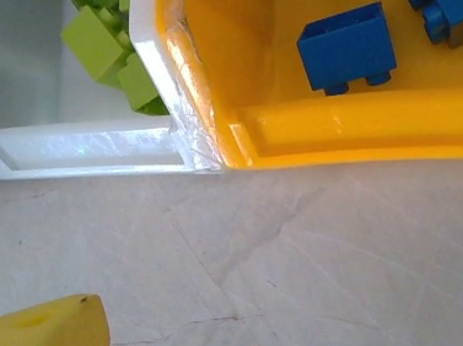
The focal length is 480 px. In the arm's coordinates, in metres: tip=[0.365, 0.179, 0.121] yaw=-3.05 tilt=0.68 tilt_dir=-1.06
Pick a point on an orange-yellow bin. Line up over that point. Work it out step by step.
Orange-yellow bin: at (386, 125)
Spot straight below the gripper: (373, 262)
Error right in the picture ≈ 0.012 m
Error up in the picture ≈ 0.048 m
Picture right, in the arm's axes = (cos(yaw), sin(yaw)) = (cos(-3.05), sin(-3.05)) = (-0.996, -0.091)
Picture up, in the arm's axes = (-sin(yaw), cos(yaw)) = (0.091, -0.996)
Move = error right × picture right + error up × picture up = 0.012 × (-0.996, -0.091) + 0.048 × (0.091, -0.996) = (-0.008, -0.049) m
New position = tip + move = (0.365, 0.179) + (-0.008, -0.049) = (0.357, 0.130) m
Distance to move = √((-0.008)² + (-0.049)²) = 0.050 m
Lined up to begin with (within 0.02 m)? 0.050 ≥ 0.02, so no
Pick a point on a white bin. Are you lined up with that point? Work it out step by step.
White bin: at (77, 149)
Spot straight below the gripper: (373, 262)
Error right in the picture ≈ -0.113 m
Error up in the picture ≈ 0.048 m
Picture right, in the arm's axes = (cos(yaw), sin(yaw)) = (cos(-3.05), sin(-3.05)) = (-0.996, -0.091)
Picture up, in the arm's axes = (-sin(yaw), cos(yaw)) = (0.091, -0.996)
Move = error right × picture right + error up × picture up = -0.113 × (-0.996, -0.091) + 0.048 × (0.091, -0.996) = (0.117, -0.038) m
New position = tip + move = (0.365, 0.179) + (0.117, -0.038) = (0.482, 0.141) m
Distance to move = √(0.117² + (-0.038)²) = 0.123 m
Lined up (within 0.02 m)? 0.123 ≥ 0.02, so no
